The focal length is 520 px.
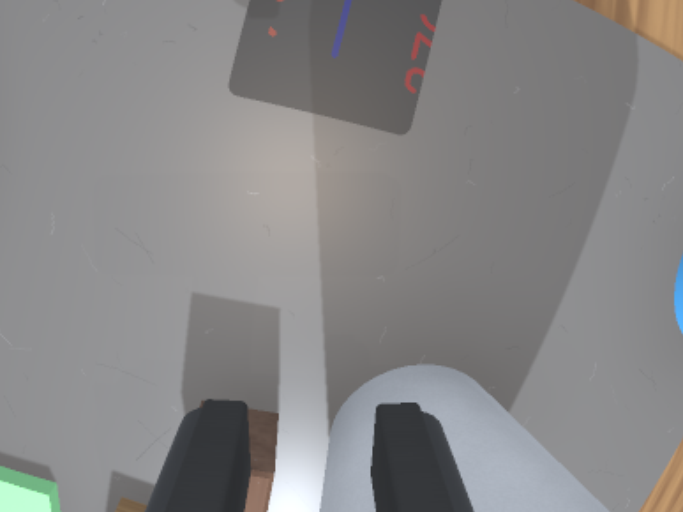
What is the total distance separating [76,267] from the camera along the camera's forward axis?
151mm

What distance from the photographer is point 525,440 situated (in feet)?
0.388

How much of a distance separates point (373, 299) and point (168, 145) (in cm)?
7.7

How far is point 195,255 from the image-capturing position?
15.3 centimetres

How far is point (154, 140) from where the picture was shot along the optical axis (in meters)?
0.143

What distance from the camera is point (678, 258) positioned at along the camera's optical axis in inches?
6.53

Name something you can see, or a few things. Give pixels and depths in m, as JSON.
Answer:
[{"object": "tile", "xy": [13, 511], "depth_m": 0.164}, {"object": "cup", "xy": [510, 507], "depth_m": 0.085}]

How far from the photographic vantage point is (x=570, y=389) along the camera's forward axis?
17.5cm

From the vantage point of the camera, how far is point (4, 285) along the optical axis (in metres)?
0.150

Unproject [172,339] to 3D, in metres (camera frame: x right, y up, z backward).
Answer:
(-0.054, -0.027, -0.159)

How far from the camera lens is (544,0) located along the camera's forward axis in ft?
0.461

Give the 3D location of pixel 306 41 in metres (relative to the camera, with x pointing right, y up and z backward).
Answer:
(-0.010, 0.061, -0.139)
